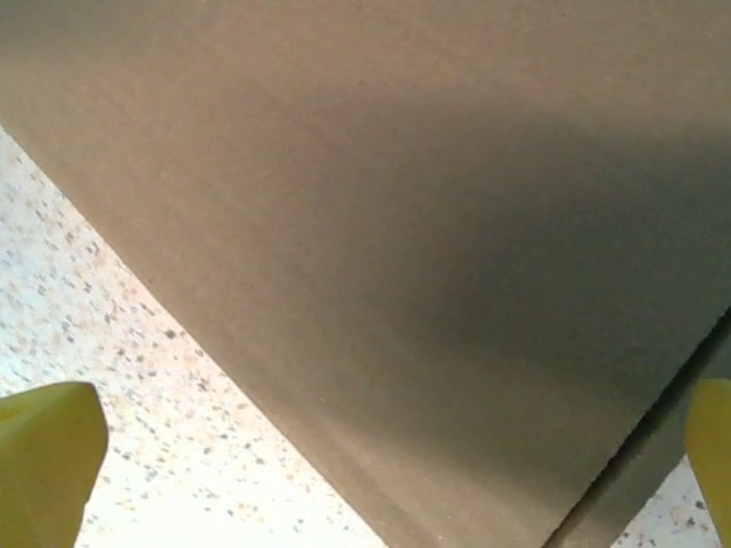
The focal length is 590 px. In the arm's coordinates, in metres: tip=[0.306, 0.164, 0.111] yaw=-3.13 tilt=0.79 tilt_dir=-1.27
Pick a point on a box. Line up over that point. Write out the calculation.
Box: at (398, 175)
Going straight down, the gripper lands at: (449, 399)
Offset right in the picture ≈ -0.011 m
Offset up in the picture ≈ 0.056 m
Picture right, in the arm's axes = (cos(yaw), sin(yaw)) = (cos(-3.13), sin(-3.13)) = (-1.000, -0.012)
Picture up, in the arm's axes = (-sin(yaw), cos(yaw)) = (0.012, -1.000)
Move = offset right * picture right + offset up * picture up = -0.011 * (-1.000, -0.012) + 0.056 * (0.012, -1.000) = (0.012, -0.056) m
Goal = tip + move = (0.306, 0.164) + (0.012, -0.056) = (0.318, 0.108) m
Length of the move = sqrt(0.012^2 + (-0.056)^2) = 0.057 m
Lined up before the move (within 0.02 m)? 0.057 >= 0.02, so no
